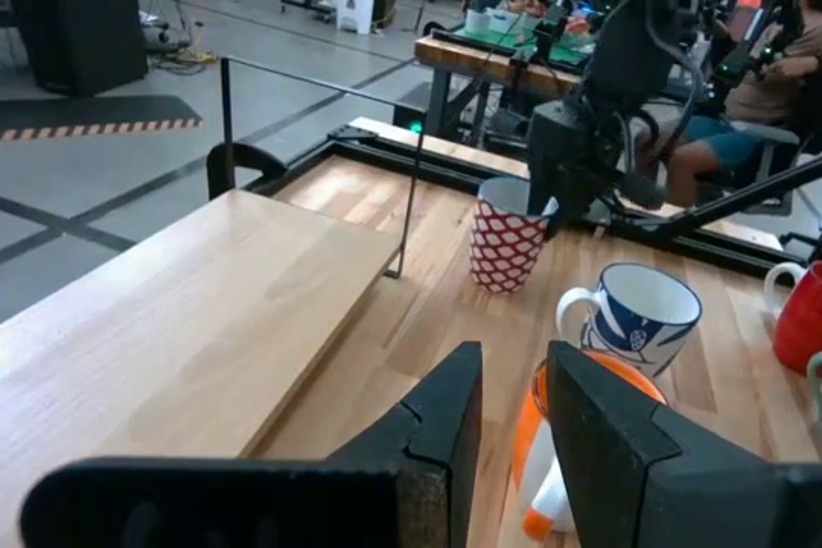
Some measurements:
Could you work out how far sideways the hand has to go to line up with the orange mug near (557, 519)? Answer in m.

0.034 metres to the right

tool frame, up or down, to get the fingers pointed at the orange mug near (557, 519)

down

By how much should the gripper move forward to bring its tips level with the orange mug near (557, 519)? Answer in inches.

about 4.2 inches

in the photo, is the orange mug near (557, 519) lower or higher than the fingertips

lower

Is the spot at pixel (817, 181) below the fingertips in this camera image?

no

